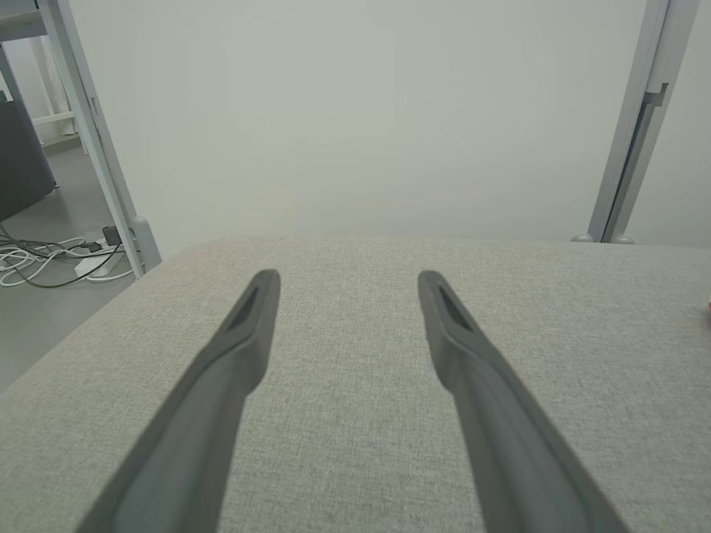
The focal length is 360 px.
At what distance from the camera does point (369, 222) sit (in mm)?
754

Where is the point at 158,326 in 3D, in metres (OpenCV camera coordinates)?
(-0.169, 0.051, 0.314)

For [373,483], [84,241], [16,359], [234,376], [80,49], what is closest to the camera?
[234,376]

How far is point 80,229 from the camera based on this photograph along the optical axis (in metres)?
1.45

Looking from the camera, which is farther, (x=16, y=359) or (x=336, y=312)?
(x=16, y=359)

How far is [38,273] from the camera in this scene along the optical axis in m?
1.21

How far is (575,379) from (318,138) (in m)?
0.59

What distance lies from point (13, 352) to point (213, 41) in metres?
0.92

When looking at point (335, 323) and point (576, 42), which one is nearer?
point (335, 323)

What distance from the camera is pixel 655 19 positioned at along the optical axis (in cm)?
49.0

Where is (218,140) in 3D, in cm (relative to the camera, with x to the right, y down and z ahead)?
(-27.5, -25.5, 72.5)

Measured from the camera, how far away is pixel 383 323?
0.29m

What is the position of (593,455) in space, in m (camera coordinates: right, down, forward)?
(0.123, 0.098, 0.185)

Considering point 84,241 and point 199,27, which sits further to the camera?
point 84,241

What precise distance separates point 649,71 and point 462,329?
0.69 meters

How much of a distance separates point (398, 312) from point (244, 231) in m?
0.61

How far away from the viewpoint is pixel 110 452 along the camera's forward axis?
0.21 m

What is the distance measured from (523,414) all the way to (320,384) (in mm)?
193

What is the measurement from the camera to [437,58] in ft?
1.88

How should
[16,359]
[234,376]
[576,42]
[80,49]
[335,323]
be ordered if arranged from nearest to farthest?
[234,376], [335,323], [576,42], [80,49], [16,359]

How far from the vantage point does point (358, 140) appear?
2.192 ft

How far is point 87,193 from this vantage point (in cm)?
180.2

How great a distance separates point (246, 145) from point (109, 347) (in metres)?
0.52
